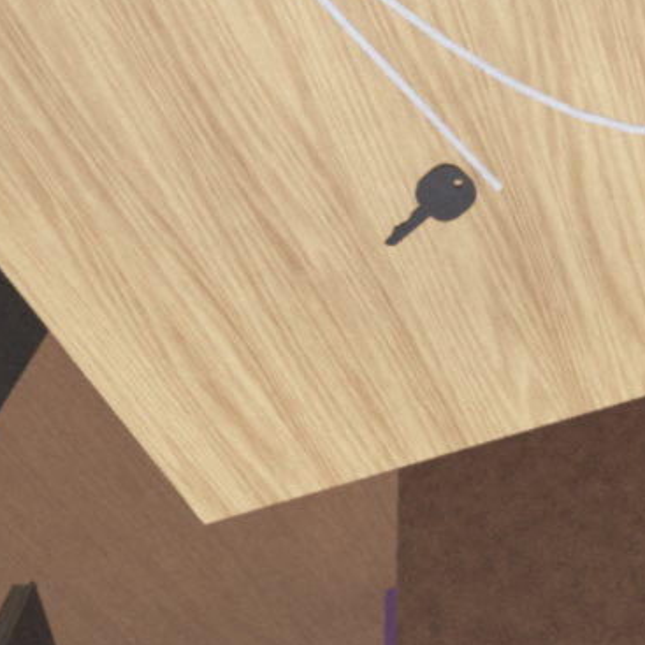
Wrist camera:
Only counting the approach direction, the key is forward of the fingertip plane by 235 millimeters.
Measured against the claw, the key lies right.
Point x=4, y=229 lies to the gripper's left.
